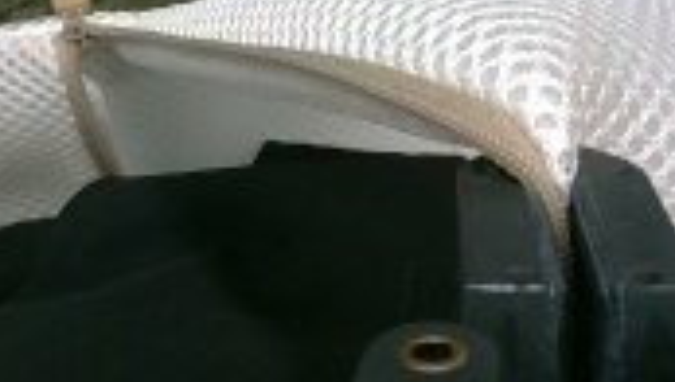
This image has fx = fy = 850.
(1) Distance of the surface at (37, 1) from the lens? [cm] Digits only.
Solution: 26.5
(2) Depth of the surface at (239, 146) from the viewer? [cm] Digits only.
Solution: 18.3
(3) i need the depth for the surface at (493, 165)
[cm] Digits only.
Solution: 11.0
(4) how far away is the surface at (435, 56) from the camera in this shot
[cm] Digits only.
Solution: 13.0
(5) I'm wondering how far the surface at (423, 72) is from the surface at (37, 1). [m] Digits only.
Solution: 0.173
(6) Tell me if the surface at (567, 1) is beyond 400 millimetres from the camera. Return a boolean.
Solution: False
